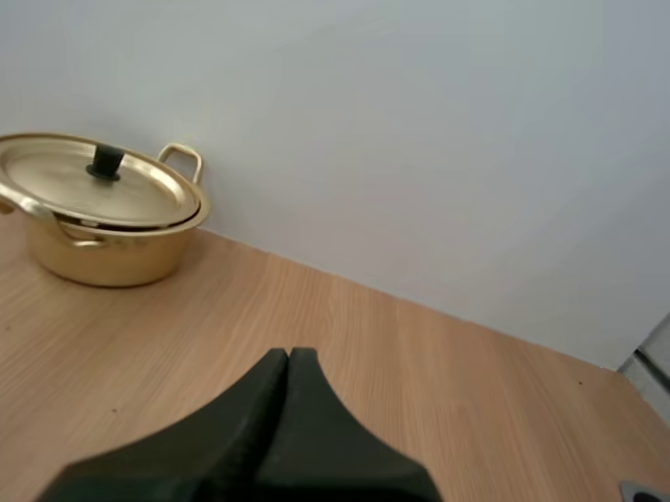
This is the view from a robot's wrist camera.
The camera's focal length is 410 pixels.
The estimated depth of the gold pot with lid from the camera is 30.6 centimetres.
